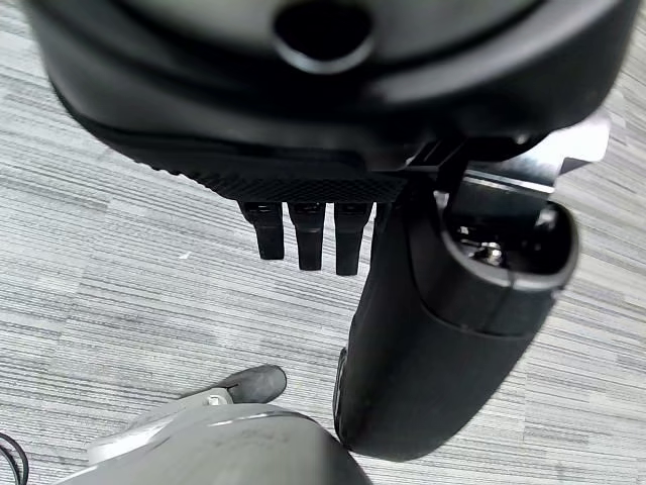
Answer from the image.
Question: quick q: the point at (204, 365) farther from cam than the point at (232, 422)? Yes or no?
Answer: Yes

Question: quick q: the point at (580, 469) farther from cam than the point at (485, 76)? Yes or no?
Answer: Yes

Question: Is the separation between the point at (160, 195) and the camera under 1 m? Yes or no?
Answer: Yes

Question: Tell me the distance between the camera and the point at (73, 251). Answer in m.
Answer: It's 0.495 m away.

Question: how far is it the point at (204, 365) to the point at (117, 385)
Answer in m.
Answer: roughly 0.132 m

